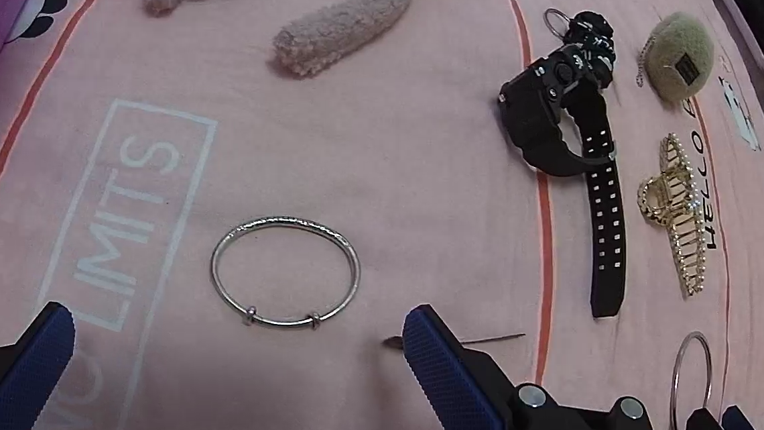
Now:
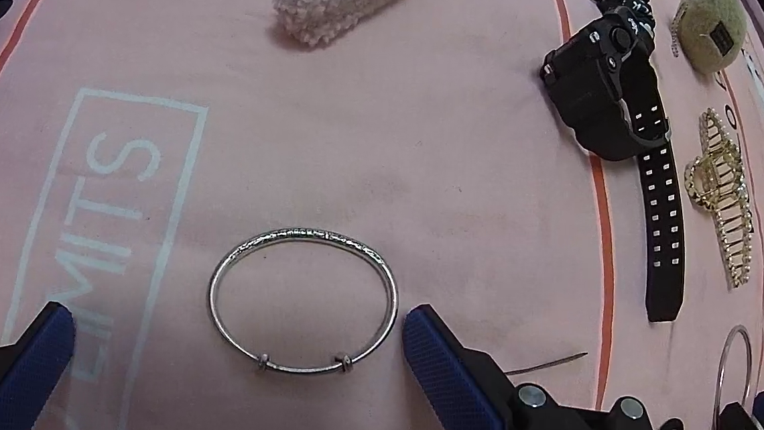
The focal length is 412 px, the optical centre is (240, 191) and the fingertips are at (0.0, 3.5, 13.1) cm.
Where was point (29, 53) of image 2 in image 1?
[68, 68]
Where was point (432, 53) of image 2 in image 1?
[401, 84]
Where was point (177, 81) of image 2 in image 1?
[194, 99]
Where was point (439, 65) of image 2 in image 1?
[406, 94]
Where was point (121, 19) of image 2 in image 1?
[148, 45]
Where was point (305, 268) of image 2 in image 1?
[289, 247]
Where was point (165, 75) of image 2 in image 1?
[184, 93]
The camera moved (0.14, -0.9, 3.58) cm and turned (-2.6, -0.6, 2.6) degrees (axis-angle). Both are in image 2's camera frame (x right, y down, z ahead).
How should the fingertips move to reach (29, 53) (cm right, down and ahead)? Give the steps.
In image 1: (68, 68)
Lens distortion: too large to triangulate
Depth ≈ 14.4 cm
Right of the camera ≈ -8.5 cm
Down from the camera ≈ -5.6 cm
Offset = (right, down, depth) - fingertips = (-8.5, -5.6, 14.4) - (0.0, 3.5, 13.1) = (-8.5, -9.1, 1.3) cm
Is that point where the fingertips would close? no
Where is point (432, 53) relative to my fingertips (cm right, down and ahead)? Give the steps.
In image 1: (401, 84)
Lens distortion: too large to triangulate
Depth ≈ 13.9 cm
Right of the camera ≈ 7.4 cm
Down from the camera ≈ -5.3 cm
Offset = (right, down, depth) - fingertips = (7.4, -5.3, 13.9) - (0.0, 3.5, 13.1) = (7.4, -8.8, 0.8) cm
Is that point where the fingertips would close? no
